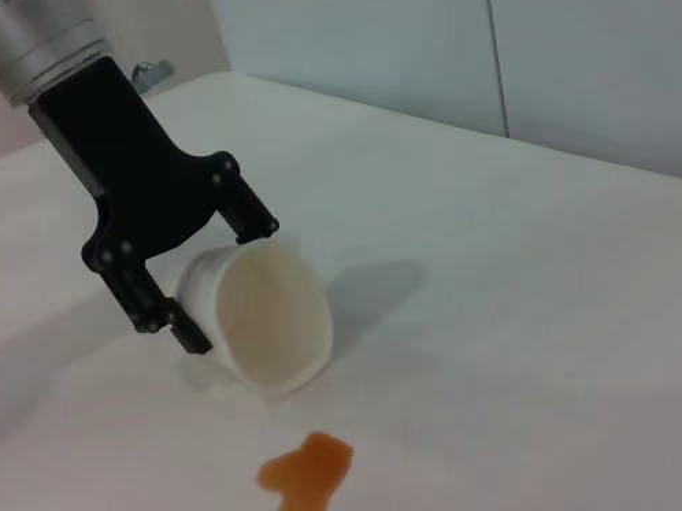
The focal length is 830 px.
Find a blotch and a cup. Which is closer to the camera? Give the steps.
Blotch: pixel (306, 465), depth ≈ 37.6 cm
Cup: pixel (260, 321), depth ≈ 42.6 cm
Comparison: 37.6 < 42.6
Closer: blotch
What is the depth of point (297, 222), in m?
0.59
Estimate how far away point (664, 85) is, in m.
0.52
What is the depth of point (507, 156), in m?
0.61
